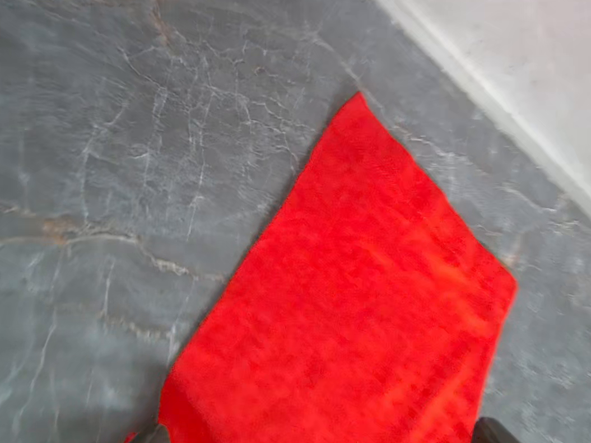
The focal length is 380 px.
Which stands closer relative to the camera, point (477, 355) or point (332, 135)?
point (332, 135)

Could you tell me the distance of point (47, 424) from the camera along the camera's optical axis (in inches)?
5.71

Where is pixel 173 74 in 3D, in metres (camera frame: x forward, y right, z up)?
(0.172, -0.052, 0.060)

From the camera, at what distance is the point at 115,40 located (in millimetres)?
164

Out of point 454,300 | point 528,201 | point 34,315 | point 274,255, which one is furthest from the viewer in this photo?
point 528,201

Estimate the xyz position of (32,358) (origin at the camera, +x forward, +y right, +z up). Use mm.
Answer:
(145, -96, -47)

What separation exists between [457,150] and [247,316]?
0.163 m

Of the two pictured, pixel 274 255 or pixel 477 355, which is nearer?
pixel 274 255

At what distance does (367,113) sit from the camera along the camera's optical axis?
8.23 inches

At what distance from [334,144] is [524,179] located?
0.157 m

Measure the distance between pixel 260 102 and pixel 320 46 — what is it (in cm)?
4.7

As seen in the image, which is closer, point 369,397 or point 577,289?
point 369,397

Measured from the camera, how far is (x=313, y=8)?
202 mm

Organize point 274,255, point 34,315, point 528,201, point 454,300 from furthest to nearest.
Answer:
point 528,201 → point 454,300 → point 274,255 → point 34,315

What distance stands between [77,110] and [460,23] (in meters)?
0.222

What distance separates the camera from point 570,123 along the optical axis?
0.267 m

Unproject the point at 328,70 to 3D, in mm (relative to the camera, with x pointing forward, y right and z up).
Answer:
(203, 19, 75)

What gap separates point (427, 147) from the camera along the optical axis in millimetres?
227

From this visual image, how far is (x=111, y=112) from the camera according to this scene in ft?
0.528

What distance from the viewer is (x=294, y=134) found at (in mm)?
193

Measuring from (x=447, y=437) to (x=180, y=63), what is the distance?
9.41 inches

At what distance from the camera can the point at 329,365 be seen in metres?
0.190

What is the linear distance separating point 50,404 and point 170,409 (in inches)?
1.67
